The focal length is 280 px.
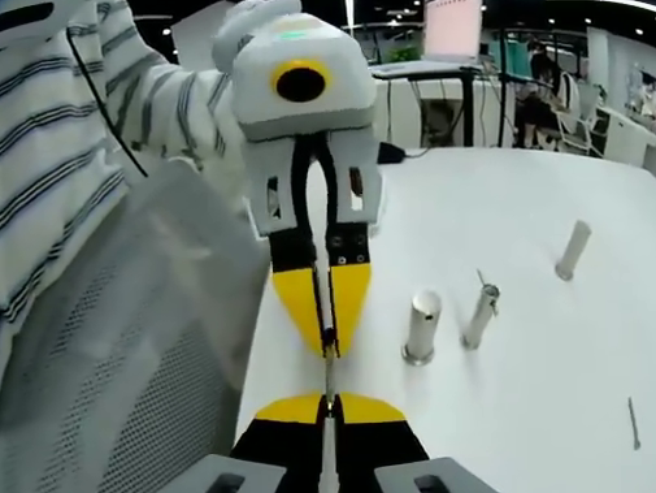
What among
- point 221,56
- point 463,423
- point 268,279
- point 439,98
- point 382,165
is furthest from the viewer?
point 439,98

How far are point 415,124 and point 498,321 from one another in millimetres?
1767

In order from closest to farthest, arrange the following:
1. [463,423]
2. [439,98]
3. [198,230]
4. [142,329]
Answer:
[463,423], [142,329], [198,230], [439,98]

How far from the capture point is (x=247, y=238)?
12.36 inches

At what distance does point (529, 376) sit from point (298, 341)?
0.199 metres

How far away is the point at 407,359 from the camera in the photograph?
0.636ft

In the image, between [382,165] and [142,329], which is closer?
[142,329]

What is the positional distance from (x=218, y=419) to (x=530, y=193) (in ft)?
1.674

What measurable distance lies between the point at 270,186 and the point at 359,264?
0.214ft

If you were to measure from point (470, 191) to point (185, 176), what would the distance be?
38.2 centimetres

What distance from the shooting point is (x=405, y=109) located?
63.64 inches

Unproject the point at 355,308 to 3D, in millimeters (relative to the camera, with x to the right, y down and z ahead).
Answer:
(13, 30, 132)

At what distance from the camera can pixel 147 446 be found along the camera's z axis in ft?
0.435

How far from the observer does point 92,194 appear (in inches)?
6.05

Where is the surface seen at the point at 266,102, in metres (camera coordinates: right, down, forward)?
(-0.029, -0.071, 0.120)

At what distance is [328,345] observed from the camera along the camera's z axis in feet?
0.436

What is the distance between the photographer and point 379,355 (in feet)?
0.663

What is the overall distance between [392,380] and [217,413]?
157mm

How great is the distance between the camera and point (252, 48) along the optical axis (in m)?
0.097

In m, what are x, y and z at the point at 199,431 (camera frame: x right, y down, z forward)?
(-0.110, 0.154, 0.176)

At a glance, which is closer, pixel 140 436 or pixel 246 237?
pixel 140 436

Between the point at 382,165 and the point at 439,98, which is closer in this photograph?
the point at 382,165

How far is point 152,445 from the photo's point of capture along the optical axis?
137mm
